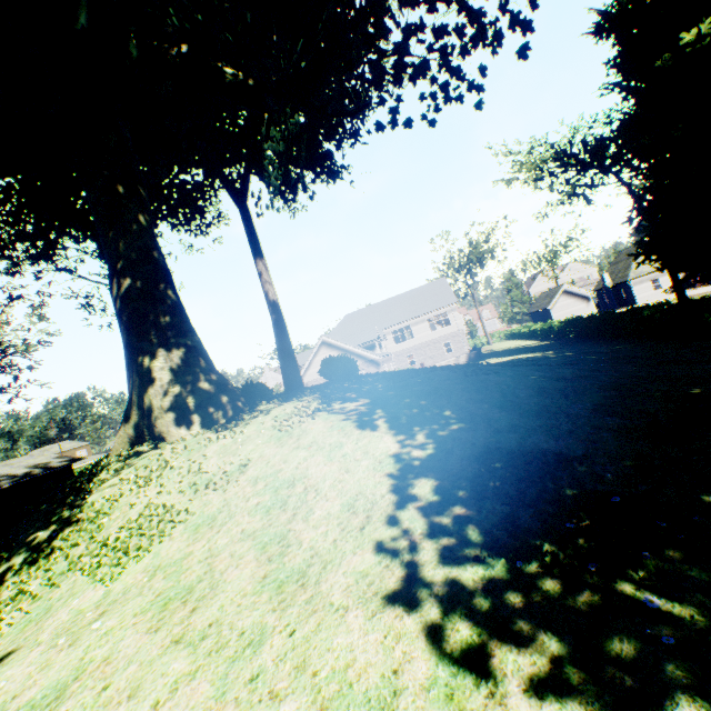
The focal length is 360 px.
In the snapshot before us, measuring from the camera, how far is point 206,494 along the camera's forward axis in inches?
266

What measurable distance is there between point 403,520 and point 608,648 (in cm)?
245

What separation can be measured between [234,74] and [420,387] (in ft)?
35.0

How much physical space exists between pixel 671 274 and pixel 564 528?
2907 centimetres

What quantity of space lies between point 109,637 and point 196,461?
14.3ft

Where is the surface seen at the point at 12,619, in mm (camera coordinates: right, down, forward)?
(-5069, 3902, 5258)

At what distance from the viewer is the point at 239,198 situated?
635 inches

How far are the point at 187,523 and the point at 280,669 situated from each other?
12.3ft

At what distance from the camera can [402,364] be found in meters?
47.8

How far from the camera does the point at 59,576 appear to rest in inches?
231

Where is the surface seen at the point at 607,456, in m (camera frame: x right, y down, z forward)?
(3.59, 1.44, 5.08)

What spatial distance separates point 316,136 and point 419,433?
12.6 metres

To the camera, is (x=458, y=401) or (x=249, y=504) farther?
(x=458, y=401)

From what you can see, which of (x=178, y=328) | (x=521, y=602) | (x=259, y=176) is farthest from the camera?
(x=259, y=176)

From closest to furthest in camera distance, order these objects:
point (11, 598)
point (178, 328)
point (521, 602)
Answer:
point (521, 602) → point (11, 598) → point (178, 328)

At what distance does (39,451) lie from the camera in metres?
79.8

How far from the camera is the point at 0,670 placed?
4.12 metres

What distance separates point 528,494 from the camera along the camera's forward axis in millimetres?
4586

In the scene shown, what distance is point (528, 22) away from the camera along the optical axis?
10.9 m

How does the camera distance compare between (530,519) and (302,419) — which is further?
(302,419)

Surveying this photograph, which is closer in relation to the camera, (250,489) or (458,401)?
(250,489)

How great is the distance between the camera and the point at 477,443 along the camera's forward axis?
640 centimetres

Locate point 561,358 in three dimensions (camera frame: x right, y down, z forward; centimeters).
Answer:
(1279, 17, 2206)
